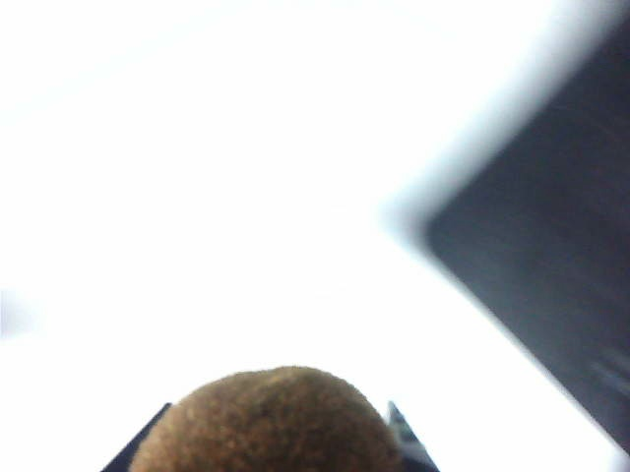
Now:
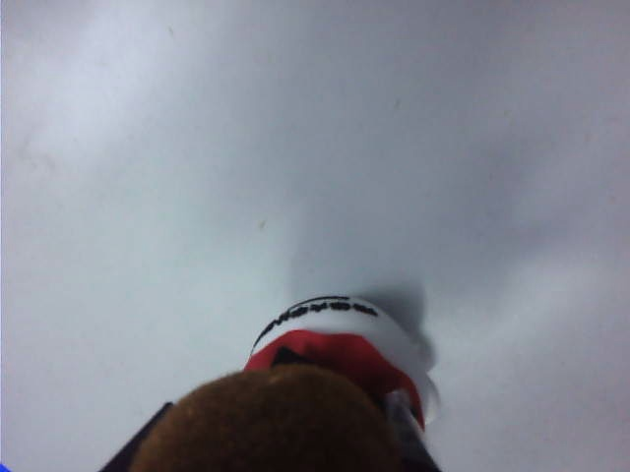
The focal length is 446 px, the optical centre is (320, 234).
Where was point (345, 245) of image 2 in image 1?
out of view
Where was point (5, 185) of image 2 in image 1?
out of view
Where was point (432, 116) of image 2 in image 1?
out of view
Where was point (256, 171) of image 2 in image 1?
out of view
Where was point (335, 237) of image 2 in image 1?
out of view
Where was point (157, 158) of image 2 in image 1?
out of view
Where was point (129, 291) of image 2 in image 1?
out of view
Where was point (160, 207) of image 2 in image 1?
out of view
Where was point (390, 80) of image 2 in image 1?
out of view
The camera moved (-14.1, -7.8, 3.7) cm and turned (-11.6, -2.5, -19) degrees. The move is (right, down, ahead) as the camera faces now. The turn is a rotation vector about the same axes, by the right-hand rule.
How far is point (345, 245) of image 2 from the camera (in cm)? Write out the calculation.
In image 1: out of view, so can't triangulate
Depth ≈ 15.7 cm
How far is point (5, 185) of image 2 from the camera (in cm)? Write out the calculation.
In image 1: out of view, so can't triangulate
Depth ≈ 17.8 cm
